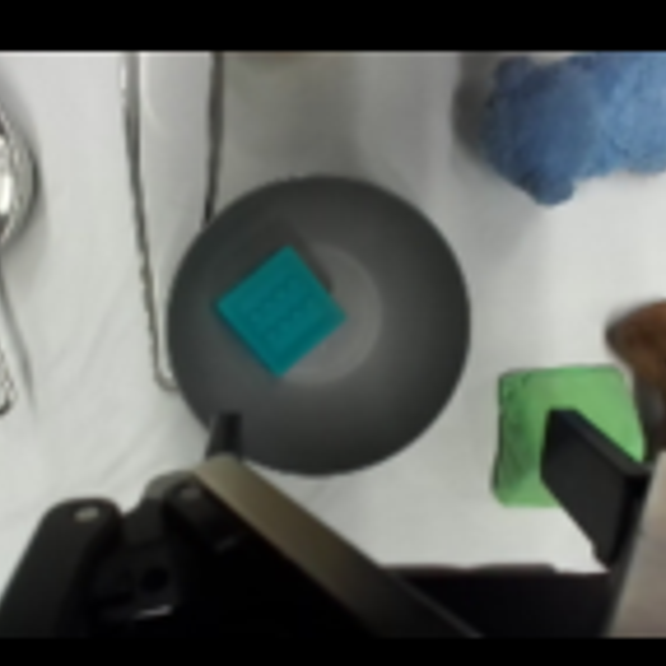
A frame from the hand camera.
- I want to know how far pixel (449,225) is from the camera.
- That's 15.0 inches.
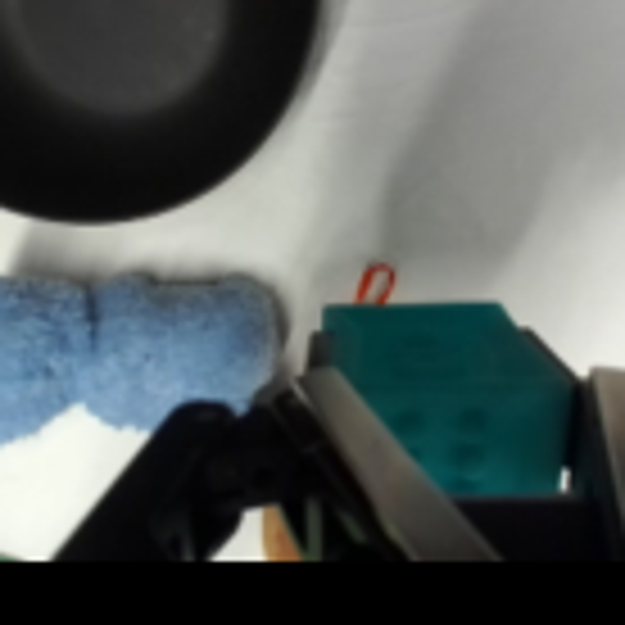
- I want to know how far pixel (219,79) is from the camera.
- That's 9.2 inches.
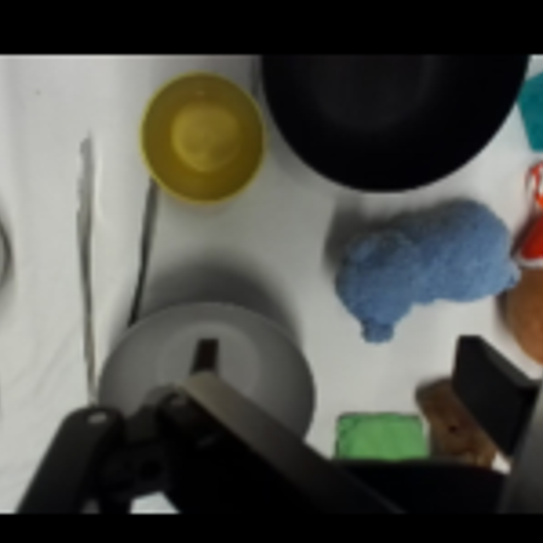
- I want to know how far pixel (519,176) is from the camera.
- That's 15.2 inches.
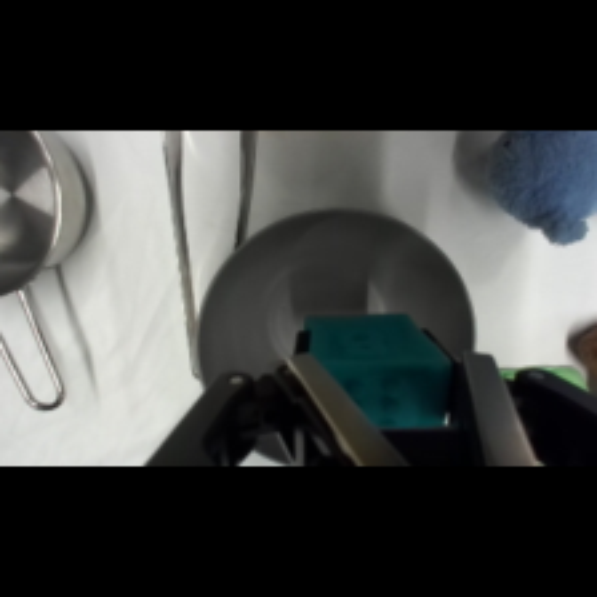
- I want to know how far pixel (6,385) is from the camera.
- That's 10.5 inches.
